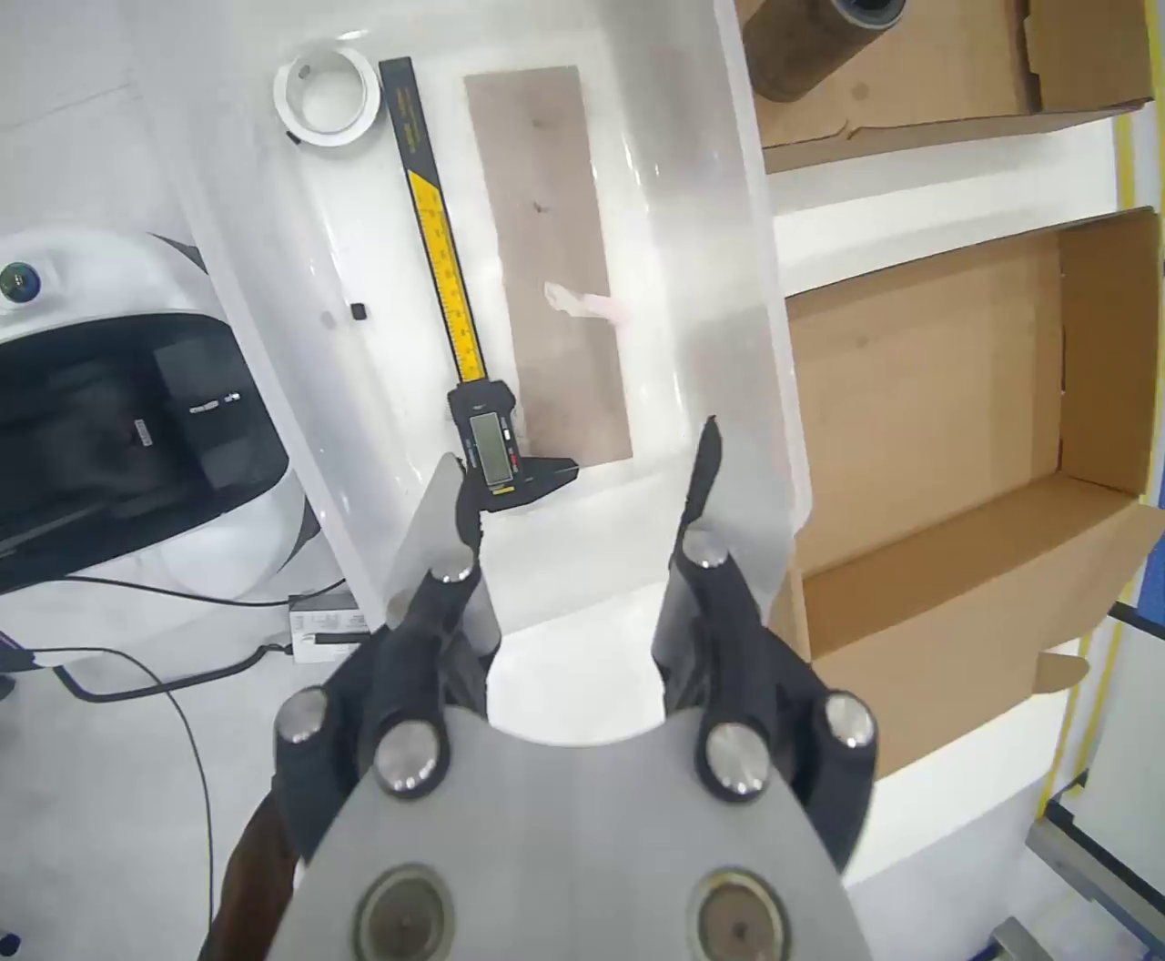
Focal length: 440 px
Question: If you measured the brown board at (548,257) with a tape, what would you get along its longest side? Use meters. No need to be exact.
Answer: It comes to about 0.21 meters.

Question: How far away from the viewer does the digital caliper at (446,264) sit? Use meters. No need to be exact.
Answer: It's roughly 0.22 meters from the lens.

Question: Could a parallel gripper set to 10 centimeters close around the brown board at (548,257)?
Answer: yes

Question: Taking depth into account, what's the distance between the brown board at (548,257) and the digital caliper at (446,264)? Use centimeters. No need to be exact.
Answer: 5 centimeters

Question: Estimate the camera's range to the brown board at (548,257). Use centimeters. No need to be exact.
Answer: About 24 centimeters.

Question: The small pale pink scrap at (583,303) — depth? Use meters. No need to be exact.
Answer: That's 0.25 meters.

